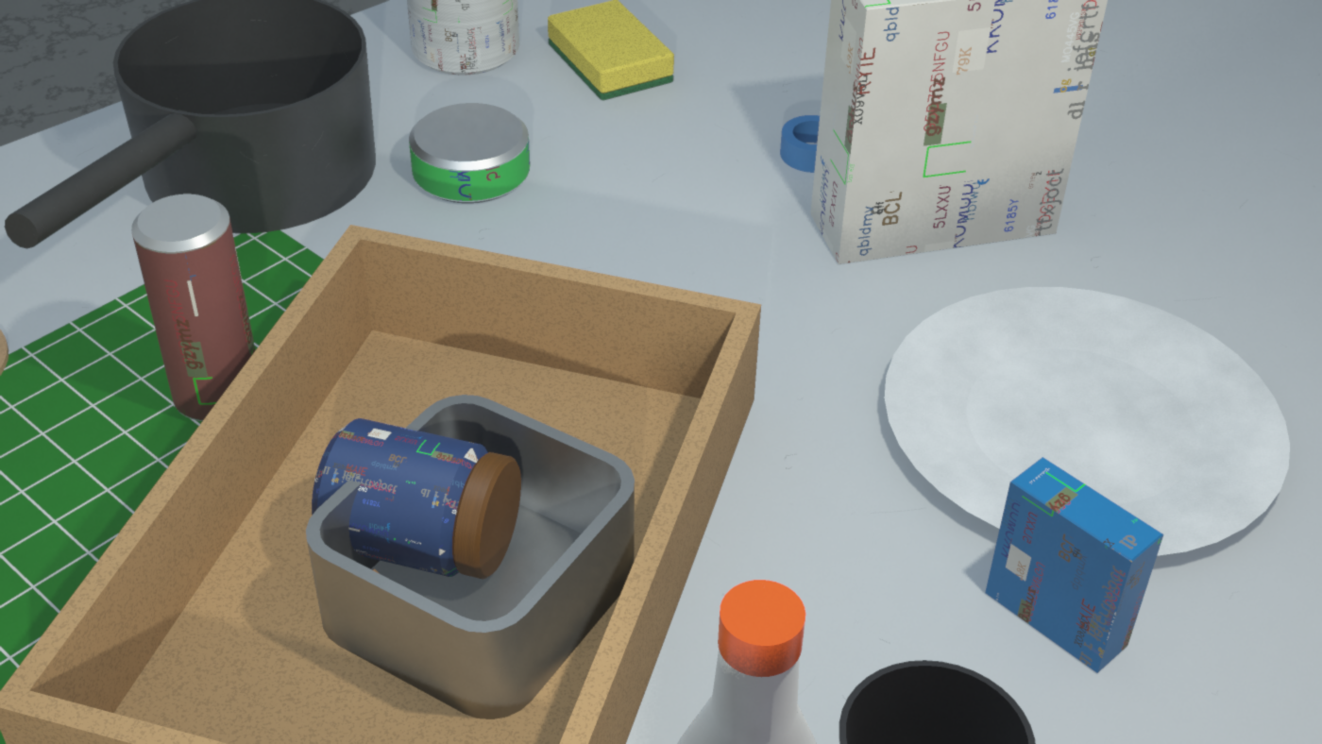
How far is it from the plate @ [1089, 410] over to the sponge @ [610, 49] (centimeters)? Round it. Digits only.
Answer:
49
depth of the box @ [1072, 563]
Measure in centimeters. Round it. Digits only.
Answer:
81
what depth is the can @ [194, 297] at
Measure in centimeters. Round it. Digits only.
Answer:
90
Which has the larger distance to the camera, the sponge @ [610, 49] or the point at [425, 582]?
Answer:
sponge @ [610, 49]
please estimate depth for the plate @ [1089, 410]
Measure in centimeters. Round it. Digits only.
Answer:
98
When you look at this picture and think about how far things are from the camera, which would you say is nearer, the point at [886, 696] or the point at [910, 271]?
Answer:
point at [886, 696]
